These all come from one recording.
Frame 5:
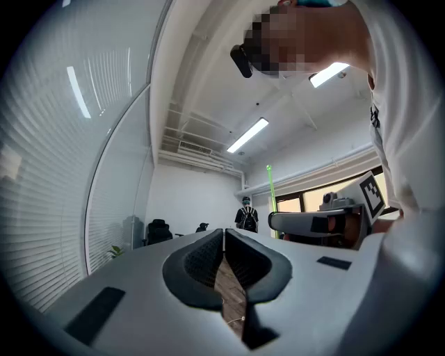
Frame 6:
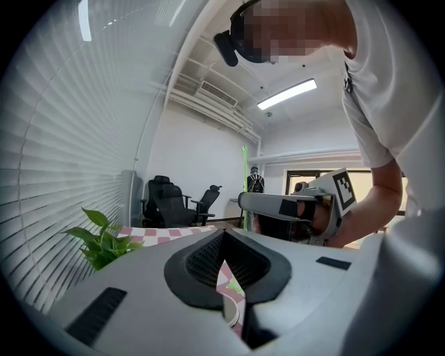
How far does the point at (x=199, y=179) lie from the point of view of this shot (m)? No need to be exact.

approximately 2.5m

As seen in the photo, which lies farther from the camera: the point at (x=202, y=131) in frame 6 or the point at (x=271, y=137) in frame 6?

the point at (x=271, y=137) in frame 6

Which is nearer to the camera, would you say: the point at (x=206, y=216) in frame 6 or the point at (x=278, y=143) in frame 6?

the point at (x=206, y=216) in frame 6

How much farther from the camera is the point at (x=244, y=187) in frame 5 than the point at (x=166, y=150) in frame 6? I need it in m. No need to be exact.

1.6m

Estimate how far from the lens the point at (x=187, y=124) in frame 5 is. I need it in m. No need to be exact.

approximately 2.4m

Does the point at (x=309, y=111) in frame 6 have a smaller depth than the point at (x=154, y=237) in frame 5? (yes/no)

no

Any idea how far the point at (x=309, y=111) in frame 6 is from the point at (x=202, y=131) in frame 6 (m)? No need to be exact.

approximately 3.0m

